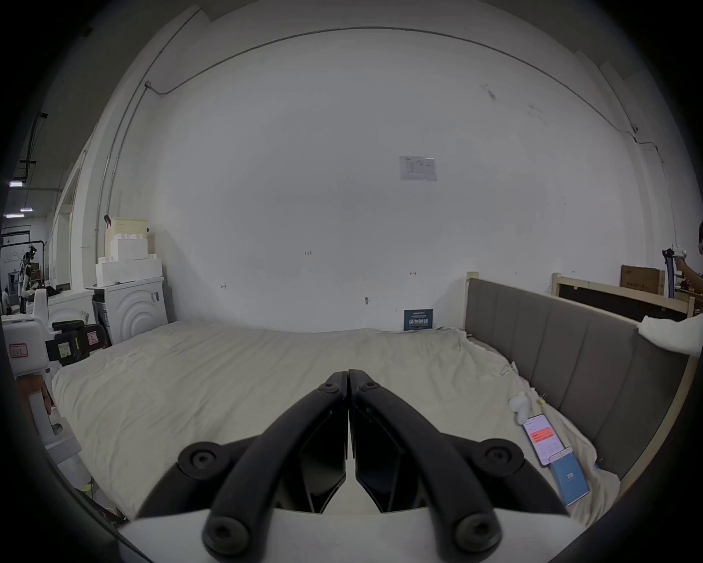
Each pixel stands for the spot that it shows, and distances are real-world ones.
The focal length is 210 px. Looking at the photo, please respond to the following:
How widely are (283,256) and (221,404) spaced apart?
0.905 metres

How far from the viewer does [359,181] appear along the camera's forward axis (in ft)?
3.709

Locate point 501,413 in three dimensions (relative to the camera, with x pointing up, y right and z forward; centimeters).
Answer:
(-35.8, 40.8, 39.4)

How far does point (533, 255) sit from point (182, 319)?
8.955 feet

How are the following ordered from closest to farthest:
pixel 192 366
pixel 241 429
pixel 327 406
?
pixel 327 406
pixel 241 429
pixel 192 366

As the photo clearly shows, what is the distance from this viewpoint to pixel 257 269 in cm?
123.7

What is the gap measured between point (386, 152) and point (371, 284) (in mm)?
814

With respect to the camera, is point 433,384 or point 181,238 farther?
point 181,238

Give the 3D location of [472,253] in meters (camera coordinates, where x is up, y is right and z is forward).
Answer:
(0.174, 0.734, 1.121)

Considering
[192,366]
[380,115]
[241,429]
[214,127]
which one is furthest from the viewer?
[214,127]

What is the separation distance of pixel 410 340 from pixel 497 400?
0.564 meters

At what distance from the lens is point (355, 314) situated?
121.6 cm

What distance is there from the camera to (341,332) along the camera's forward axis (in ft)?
3.805

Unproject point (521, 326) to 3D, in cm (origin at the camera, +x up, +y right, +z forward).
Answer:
(-15.3, 58.8, 55.3)

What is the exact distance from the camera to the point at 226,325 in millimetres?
1226

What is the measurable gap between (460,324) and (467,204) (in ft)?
2.434

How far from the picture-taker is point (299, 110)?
1088 mm

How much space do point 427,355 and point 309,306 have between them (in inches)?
28.84

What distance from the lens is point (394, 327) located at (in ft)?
3.961

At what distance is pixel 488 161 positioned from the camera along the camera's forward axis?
1.032 m

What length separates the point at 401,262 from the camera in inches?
45.94

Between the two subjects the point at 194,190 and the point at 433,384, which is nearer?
the point at 433,384

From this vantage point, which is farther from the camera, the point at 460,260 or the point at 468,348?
the point at 460,260
